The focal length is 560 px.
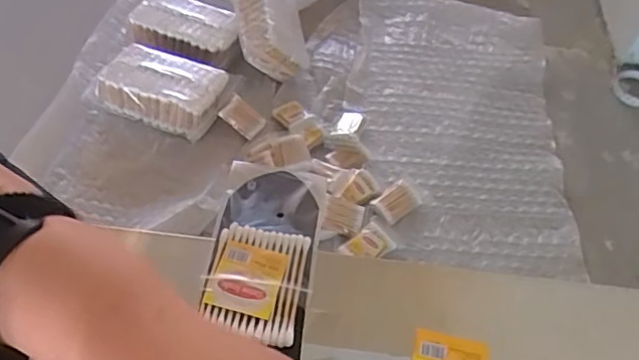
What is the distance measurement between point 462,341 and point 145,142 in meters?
0.783

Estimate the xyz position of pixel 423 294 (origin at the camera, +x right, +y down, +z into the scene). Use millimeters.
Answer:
(62, 68, 332)

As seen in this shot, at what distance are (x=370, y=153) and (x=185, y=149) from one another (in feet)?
1.040

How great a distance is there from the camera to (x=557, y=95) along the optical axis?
1081 mm

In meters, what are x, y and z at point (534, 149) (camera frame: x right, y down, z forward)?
(0.382, -0.055, 0.994)

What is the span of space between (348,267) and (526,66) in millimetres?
887

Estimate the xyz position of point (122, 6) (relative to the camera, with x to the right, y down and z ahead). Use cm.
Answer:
(-39.6, -34.7, 111.9)

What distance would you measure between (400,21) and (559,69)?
33.6 cm

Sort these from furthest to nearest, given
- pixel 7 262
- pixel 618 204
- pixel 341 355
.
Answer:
pixel 618 204, pixel 341 355, pixel 7 262

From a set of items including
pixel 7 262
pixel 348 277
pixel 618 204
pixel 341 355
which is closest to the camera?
pixel 7 262

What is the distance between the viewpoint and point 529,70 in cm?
108.8

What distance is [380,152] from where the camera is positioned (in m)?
0.986

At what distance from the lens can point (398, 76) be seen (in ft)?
3.567

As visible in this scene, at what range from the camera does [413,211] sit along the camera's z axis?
900mm

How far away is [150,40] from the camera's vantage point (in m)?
1.055

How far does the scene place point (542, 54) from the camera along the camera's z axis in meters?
1.135

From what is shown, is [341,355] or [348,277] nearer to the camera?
[341,355]

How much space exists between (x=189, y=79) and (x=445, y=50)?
0.521 meters

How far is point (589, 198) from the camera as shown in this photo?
0.990 m

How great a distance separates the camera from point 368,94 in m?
1.059

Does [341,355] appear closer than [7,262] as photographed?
No

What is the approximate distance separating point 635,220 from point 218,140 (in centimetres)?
73.3

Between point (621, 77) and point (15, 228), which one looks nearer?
point (15, 228)
